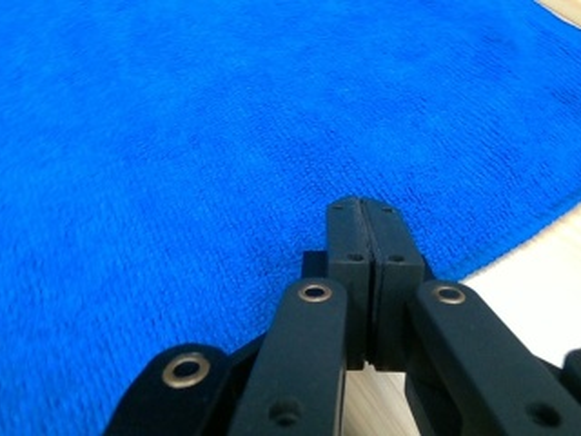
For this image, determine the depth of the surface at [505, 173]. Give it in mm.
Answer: 130 mm
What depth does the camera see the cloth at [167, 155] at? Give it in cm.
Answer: 16.3 cm
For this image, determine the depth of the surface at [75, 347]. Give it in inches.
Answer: 4.2 in
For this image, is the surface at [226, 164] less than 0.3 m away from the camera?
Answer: Yes
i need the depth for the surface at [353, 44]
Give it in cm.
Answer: 18.0 cm
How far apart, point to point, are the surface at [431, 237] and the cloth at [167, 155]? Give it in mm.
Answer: 107 mm
